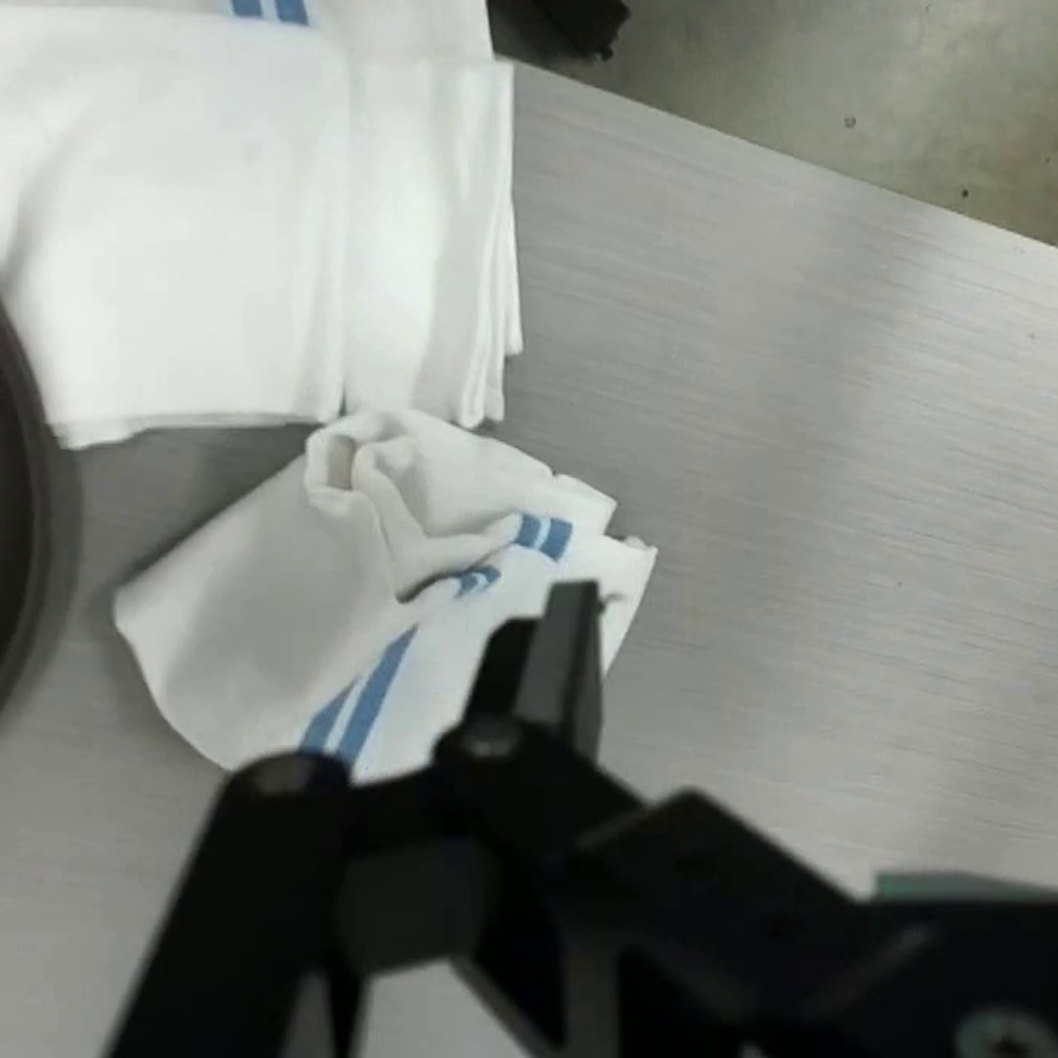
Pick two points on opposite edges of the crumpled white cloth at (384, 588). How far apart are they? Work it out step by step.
Actual span ≈ 19.4 cm
Endpoints: (157, 707), (585, 485)
Span in the image = sqrt((585 - 157)^2 + (707 - 485)^2) = 482 px
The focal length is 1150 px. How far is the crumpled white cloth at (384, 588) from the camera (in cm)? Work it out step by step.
Distance = focal length * actual span / span in the image = 1150 * 19.4 / 482 = 46.3 cm
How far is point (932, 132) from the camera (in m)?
1.439
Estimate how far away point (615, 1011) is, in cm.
9.6
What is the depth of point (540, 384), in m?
0.465
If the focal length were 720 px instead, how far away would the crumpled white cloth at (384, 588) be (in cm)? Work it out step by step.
Distance = focal length * actual span / span in the image = 720 * 19.4 / 482 = 29.0 cm
